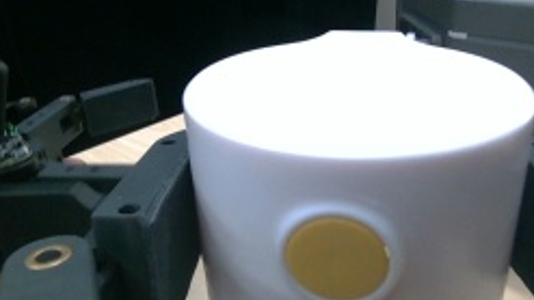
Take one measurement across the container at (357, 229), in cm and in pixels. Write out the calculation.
True size ≈ 5.2 cm
Edge pixels: (199, 211), (517, 211)
Size in pixels = 517 - 199 = 318 px
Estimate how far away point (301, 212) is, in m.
0.065
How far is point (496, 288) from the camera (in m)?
0.080
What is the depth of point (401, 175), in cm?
6.2
